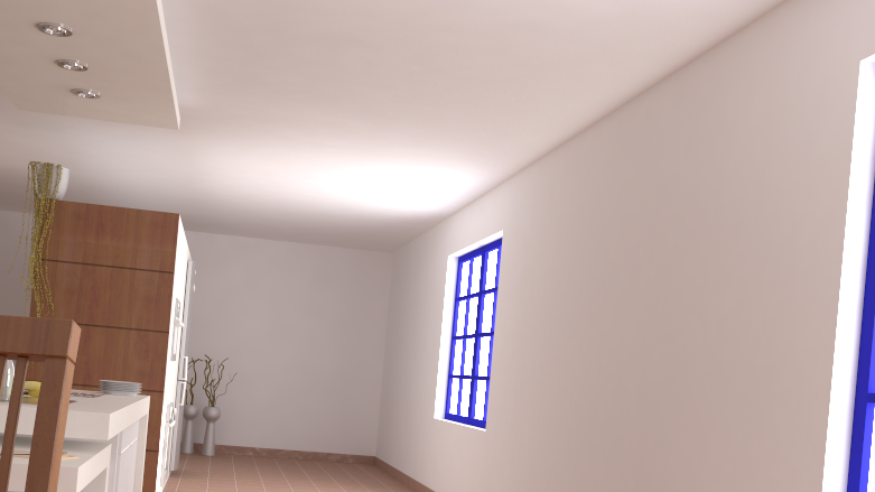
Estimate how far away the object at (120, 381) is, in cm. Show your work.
Endpoints: (99, 383), (142, 383)
Actual size ≈ 24.3 cm
Apparent size = 142 − 99 = 43 px
Focal length ≈ 990 px
Distance from the camera = focal length × actual size / apparent size = 990 × 24.3 / 43 = 559.5 cm
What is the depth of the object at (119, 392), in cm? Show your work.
Endpoints: (103, 393), (141, 391)
Actual size ≈ 21.2 cm
Apparent size = √((141 − 103)² + (393 − 391)²) = 38 px
Distance from the camera = focal length × actual size / apparent size = 990 × 21.2 / 38 = 552.3 cm
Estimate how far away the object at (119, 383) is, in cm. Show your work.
Endpoints: (100, 383), (141, 383)
Actual size ≈ 23.6 cm
Apparent size = 141 − 100 = 41 px
Distance from the camera = focal length × actual size / apparent size = 990 × 23.6 / 41 = 569.9 cm
